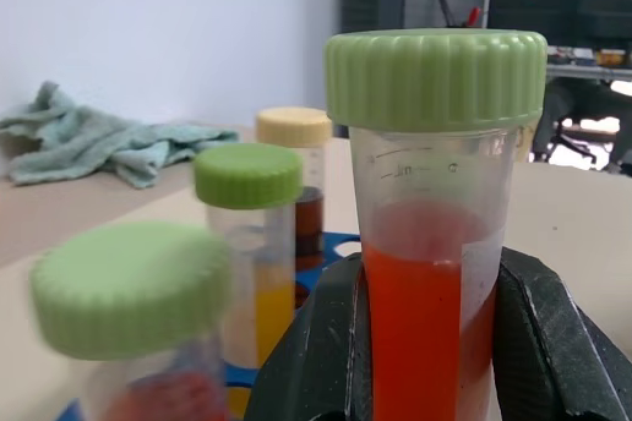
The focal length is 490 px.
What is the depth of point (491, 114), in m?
0.067
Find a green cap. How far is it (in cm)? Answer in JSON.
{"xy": [129, 289], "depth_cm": 8.2}
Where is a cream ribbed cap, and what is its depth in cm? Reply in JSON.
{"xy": [284, 126], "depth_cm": 20.7}
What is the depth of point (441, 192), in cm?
7.2
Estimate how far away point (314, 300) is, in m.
0.077
